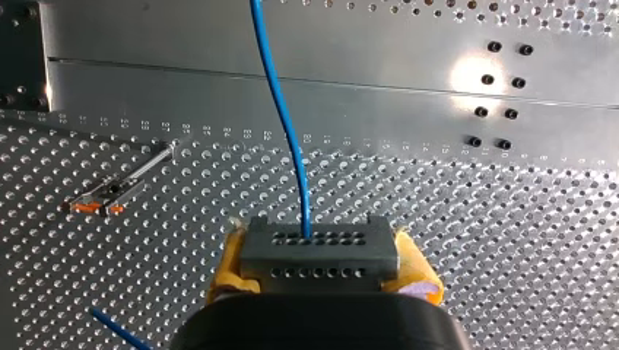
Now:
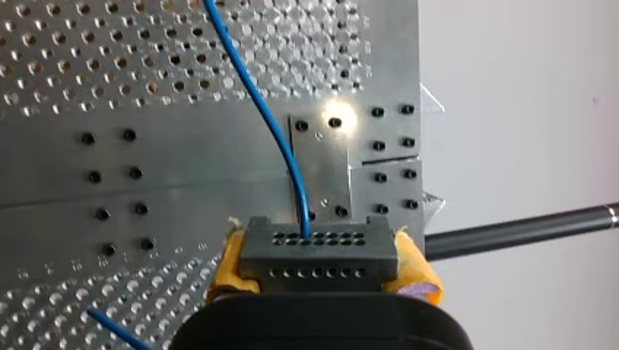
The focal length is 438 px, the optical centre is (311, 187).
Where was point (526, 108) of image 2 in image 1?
out of view
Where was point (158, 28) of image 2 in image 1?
out of view
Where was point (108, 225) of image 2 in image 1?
[481, 122]
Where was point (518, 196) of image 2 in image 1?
out of view
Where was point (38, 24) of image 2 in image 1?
out of view
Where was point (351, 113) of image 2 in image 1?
out of view
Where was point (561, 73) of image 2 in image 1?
out of view
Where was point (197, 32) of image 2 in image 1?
out of view
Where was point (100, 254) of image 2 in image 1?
[465, 145]
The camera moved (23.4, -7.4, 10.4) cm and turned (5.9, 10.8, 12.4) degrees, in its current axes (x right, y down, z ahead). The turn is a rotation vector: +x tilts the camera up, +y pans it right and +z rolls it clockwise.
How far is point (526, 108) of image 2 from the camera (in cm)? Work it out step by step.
Match in image 1: out of view, so can't triangulate
Estimated depth ≈ 45.6 cm
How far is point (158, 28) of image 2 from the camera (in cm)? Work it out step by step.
Match in image 1: out of view, so can't triangulate
Estimated depth ≈ 34.1 cm
